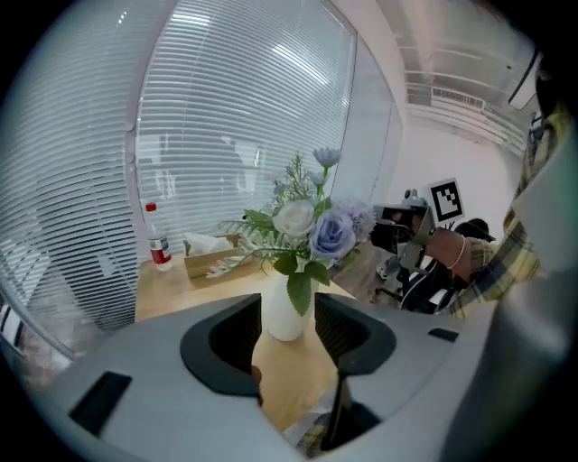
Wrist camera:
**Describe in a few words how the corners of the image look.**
Dark, with black vignetting

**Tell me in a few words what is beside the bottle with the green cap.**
The bottle's cap is red, not green; a tissue box is beside it

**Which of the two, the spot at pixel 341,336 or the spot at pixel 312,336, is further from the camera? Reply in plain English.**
Of the spot at pixel 341,336 and the spot at pixel 312,336, the more remote from the camera is the spot at pixel 312,336.

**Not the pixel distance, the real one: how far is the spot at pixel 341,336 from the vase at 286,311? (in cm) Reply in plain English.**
The segment joining the spot at pixel 341,336 and the vase at 286,311 has a length of 19.2 cm.

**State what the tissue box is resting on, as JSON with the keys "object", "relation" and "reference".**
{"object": "tissue box", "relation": "on", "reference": "wooden table"}

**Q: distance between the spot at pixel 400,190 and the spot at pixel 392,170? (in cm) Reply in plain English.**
Measured point to point, the spot at pixel 400,190 and the spot at pixel 392,170 are 41.1 cm apart.

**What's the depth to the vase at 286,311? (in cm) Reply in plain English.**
Measured from the camera, the vase at 286,311 is 22.7 cm away.

